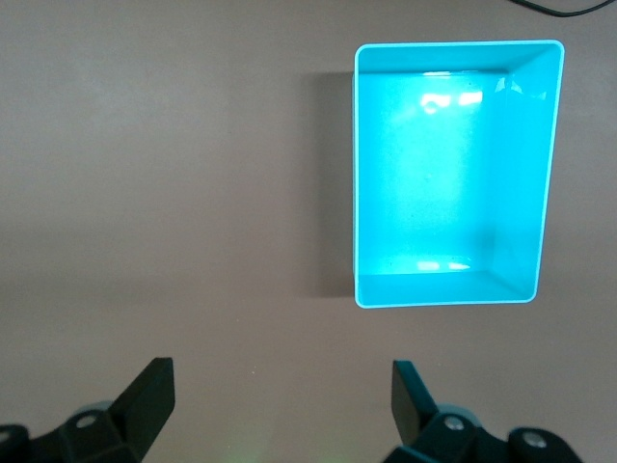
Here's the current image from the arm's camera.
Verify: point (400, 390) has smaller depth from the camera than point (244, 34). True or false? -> true
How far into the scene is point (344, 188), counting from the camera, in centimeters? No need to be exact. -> 56 cm
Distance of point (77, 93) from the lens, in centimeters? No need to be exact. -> 52 cm
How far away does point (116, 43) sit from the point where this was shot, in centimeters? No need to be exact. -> 51 cm
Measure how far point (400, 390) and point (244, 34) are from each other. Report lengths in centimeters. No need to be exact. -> 51 cm
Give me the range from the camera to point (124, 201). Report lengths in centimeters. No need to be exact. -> 55 cm
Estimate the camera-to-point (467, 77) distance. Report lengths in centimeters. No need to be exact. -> 53 cm
